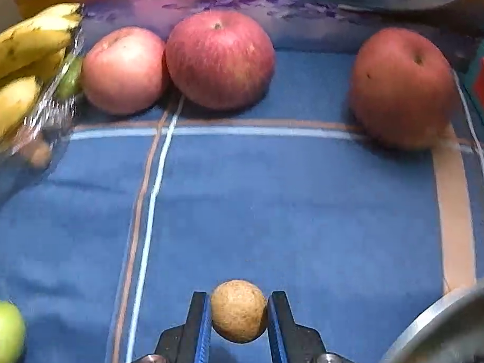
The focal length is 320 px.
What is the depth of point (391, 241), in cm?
18.0
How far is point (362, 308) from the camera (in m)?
0.171
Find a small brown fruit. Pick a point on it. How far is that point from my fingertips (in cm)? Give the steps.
Where the fingertips would meet: pixel (238, 307), depth ≈ 12.9 cm
Small brown fruit: pixel (238, 311), depth ≈ 12.1 cm
Forward = object depth - fingertip depth = 12.1 - 12.9 = -0.8 cm
Right of the fingertips ≈ 0.0 cm
Down from the fingertips ≈ -0.1 cm
Distance = √(forward² + right² + down²) = √((-0.8)² + 0.0² + (-0.1)²) = 0.8 cm
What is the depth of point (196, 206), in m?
0.208
